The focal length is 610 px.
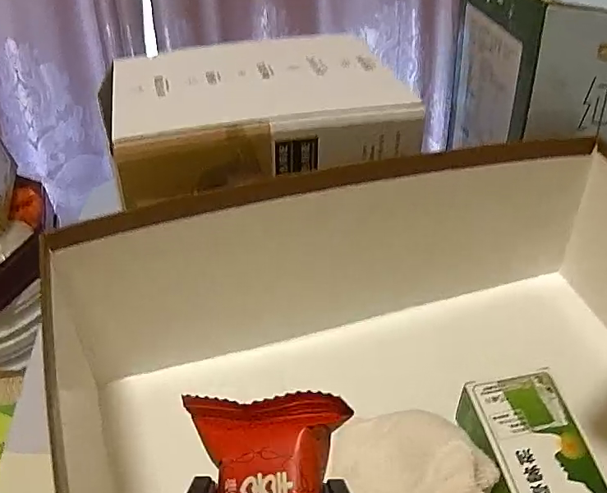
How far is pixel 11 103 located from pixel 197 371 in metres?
1.193

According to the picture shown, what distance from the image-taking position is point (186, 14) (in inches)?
48.14

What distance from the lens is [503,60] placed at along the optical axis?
38.0cm

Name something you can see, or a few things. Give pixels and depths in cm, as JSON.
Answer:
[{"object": "open white box", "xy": [289, 283], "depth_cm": 35.0}, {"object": "green-and-white carton", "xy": [544, 463], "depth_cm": 27.4}, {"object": "white cloth", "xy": [412, 472], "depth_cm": 25.5}]

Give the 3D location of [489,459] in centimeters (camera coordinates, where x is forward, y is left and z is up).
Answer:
(28.4, -9.5, -10.4)

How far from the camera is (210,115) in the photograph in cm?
33.6

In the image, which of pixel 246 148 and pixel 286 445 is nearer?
pixel 286 445

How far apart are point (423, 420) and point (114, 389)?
0.597ft

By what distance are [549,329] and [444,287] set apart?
78mm

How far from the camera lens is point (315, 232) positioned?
33.5cm

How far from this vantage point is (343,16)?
1.301m

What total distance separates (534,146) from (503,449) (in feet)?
0.593

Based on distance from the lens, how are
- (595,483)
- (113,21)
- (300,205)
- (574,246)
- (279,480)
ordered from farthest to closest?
(113,21), (574,246), (300,205), (595,483), (279,480)

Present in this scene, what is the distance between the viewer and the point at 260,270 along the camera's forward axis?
0.339 meters

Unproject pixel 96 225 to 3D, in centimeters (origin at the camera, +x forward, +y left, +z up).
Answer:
(28.7, 10.0, 1.2)

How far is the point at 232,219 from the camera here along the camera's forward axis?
0.313 metres

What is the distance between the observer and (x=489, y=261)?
39.9 cm

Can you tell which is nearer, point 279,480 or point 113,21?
point 279,480
